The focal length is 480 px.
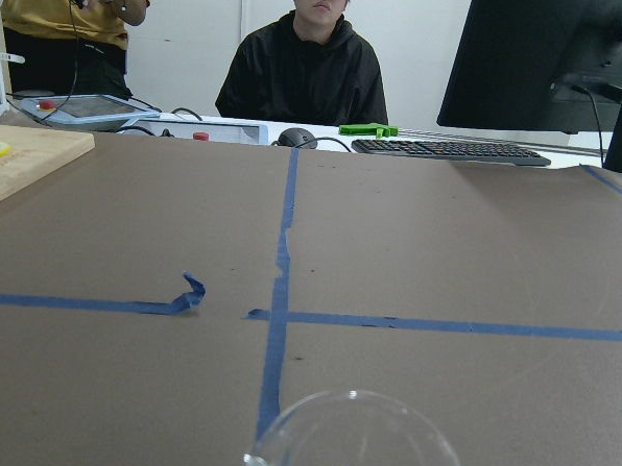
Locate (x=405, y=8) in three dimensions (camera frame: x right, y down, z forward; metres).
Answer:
(0.465, -1.106, 2.353)

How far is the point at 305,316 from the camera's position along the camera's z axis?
28.5 centimetres

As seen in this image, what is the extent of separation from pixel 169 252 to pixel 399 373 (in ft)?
0.604

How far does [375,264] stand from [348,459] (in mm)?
177

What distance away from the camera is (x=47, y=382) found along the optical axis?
0.719 feet

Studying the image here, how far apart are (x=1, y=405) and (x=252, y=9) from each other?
2.406 meters

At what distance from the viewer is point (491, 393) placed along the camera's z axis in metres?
0.237

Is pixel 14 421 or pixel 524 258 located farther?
pixel 524 258

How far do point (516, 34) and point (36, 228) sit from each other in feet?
2.073

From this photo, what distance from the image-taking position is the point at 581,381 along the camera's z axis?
252 mm

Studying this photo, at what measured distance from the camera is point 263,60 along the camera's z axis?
1.522 metres

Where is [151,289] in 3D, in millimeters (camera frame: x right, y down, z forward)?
(-97, 34, 297)

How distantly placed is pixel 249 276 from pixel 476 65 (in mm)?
509

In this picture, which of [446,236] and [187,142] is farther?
[187,142]

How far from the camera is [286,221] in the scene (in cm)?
41.4

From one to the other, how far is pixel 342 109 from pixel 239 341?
54.55 inches

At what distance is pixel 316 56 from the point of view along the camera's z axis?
4.971 feet

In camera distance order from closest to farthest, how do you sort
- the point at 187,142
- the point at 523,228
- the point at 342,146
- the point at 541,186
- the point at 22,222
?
the point at 22,222 → the point at 523,228 → the point at 541,186 → the point at 187,142 → the point at 342,146

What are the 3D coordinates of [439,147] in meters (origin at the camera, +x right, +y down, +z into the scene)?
(0.297, -0.198, 1.106)

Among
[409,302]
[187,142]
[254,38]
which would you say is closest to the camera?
[409,302]

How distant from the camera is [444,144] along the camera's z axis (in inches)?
44.86

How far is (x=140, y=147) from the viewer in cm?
58.5

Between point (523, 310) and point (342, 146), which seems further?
point (342, 146)
